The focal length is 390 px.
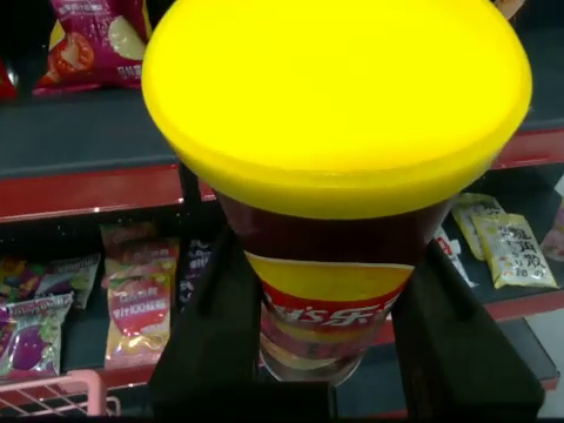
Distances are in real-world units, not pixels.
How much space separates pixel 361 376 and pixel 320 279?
1.06 metres

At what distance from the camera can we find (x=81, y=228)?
80.1cm

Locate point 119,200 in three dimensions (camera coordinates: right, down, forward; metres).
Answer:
(-0.161, -0.010, 0.382)

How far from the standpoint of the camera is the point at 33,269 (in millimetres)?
776

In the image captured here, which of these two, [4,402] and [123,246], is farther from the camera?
[123,246]

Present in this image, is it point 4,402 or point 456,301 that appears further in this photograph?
point 4,402

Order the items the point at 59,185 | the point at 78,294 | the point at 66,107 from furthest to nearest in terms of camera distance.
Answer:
the point at 78,294 → the point at 66,107 → the point at 59,185

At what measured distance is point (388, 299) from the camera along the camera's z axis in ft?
0.27

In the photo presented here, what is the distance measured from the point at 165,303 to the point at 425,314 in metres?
0.68

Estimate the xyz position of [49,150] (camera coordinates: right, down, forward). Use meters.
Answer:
(-0.236, -0.061, 0.394)

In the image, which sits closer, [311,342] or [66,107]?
[311,342]

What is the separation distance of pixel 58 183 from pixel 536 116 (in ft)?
1.69

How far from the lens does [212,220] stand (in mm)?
829

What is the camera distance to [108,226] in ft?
2.65

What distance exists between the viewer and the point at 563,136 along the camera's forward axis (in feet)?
1.41

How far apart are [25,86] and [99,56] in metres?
0.12

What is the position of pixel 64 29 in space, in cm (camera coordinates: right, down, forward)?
(-25.6, -21.3, 45.6)

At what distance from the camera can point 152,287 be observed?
2.321 feet

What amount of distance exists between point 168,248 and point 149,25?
0.45m

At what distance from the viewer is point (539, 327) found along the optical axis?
48.83 inches

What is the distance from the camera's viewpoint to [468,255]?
2.658 feet

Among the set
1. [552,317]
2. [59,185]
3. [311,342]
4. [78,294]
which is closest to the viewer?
[311,342]

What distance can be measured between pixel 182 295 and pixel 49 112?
1.303 ft
